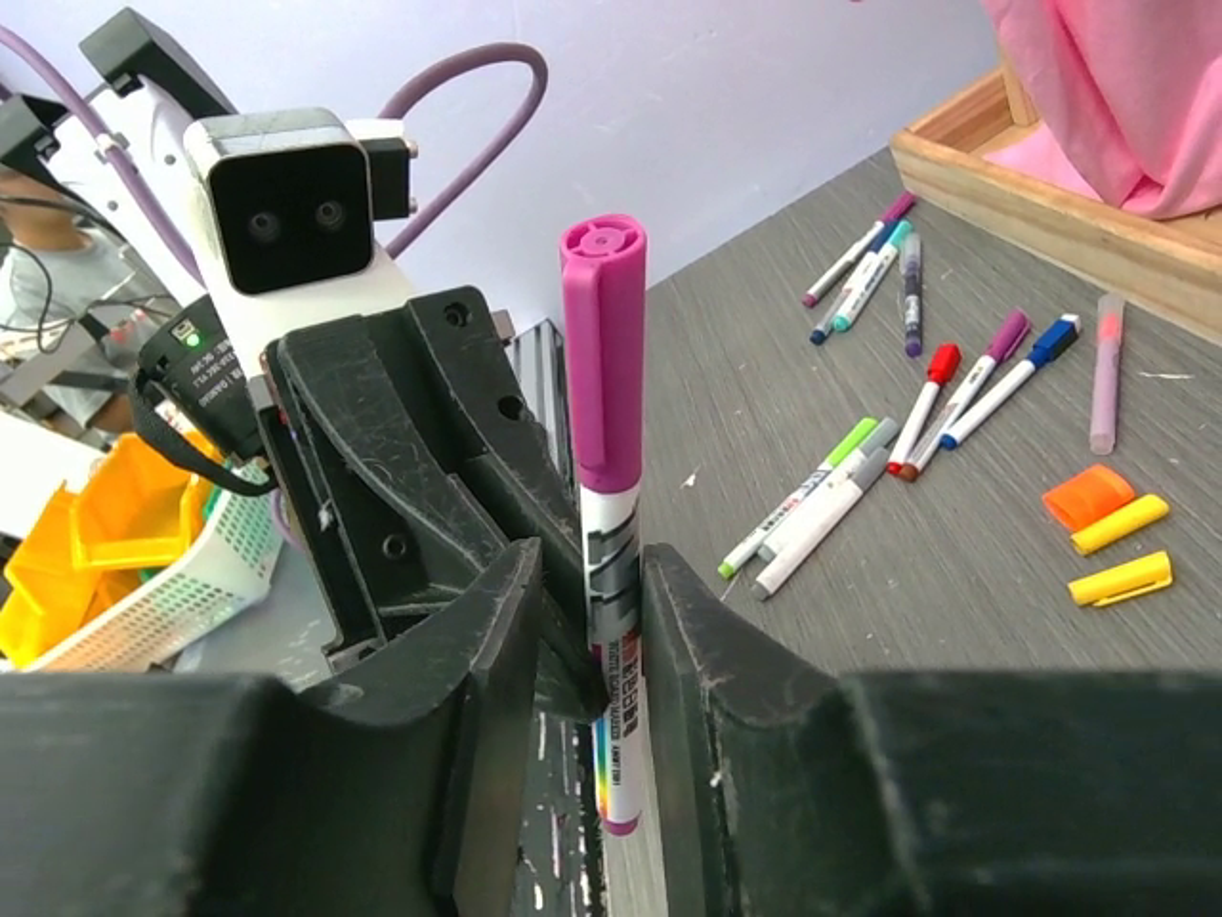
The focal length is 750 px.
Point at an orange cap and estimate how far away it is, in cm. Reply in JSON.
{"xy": [1093, 495], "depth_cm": 36.6}
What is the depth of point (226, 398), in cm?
25.8
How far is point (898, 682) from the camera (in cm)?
3.4
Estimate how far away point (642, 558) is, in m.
0.136
